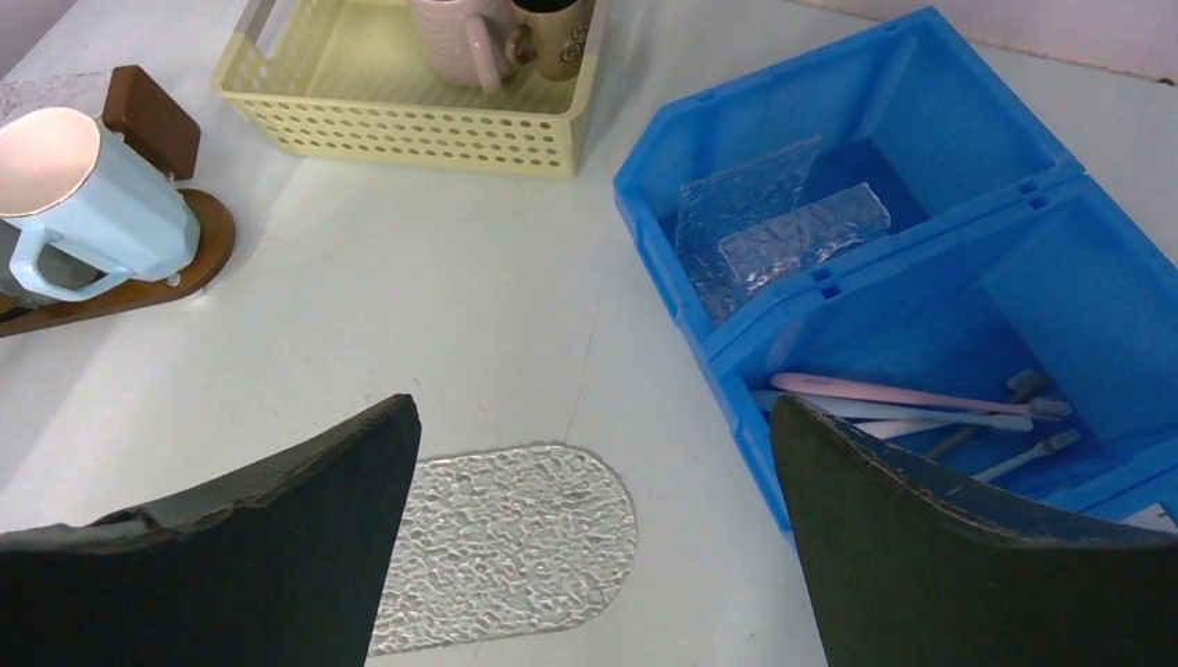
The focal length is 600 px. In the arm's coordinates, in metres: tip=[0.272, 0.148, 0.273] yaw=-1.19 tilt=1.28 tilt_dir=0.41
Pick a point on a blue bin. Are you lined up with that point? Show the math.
Blue bin: pixel (1016, 278)
Spot straight below the gripper: (638, 517)
Gap right in the picture ≈ 0.262 m
Gap up in the picture ≈ 0.151 m
Picture right, in the arm's axes = (cos(yaw), sin(yaw)) = (cos(-1.19), sin(-1.19)) = (0.372, -0.928)
Picture up, in the arm's axes = (-sin(yaw), cos(yaw)) = (0.928, 0.372)
Move = gap right * picture right + gap up * picture up = 0.262 * (0.372, -0.928) + 0.151 * (0.928, 0.372) = (0.238, -0.187) m
Target = tip + move = (0.272, 0.148) + (0.238, -0.187) = (0.510, -0.039) m
Length of the move = sqrt(0.238^2 + (-0.187)^2) = 0.303 m
Lined up (within 0.02 m)? 0.303 >= 0.02, so no
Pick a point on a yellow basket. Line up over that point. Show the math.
Yellow basket: pixel (378, 111)
Spot straight below the gripper: (638, 517)
Gap right in the picture ≈ -0.182 m
Gap up in the picture ≈ 0.285 m
Picture right, in the arm's axes = (cos(yaw), sin(yaw)) = (cos(-1.19), sin(-1.19)) = (0.372, -0.928)
Picture up, in the arm's axes = (-sin(yaw), cos(yaw)) = (0.928, 0.372)
Move = gap right * picture right + gap up * picture up = -0.182 * (0.372, -0.928) + 0.285 * (0.928, 0.372) = (0.197, 0.275) m
Target = tip + move = (0.272, 0.148) + (0.197, 0.275) = (0.469, 0.423) m
Length of the move = sqrt(0.197^2 + 0.275^2) = 0.338 m
Lined up already (within 0.02 m)? 0.338 >= 0.02, so no
